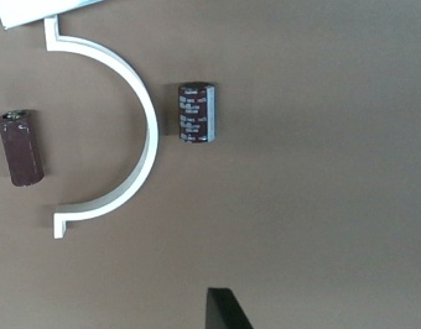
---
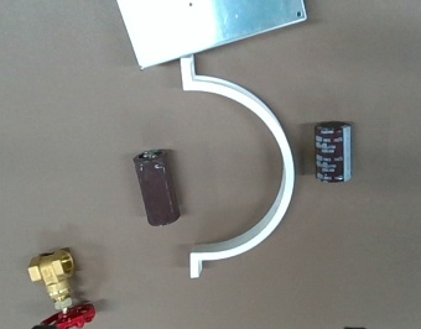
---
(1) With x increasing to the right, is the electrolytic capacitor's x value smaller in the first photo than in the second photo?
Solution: yes
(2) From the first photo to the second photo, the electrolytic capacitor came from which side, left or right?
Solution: left
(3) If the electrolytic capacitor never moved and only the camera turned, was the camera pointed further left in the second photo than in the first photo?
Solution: yes
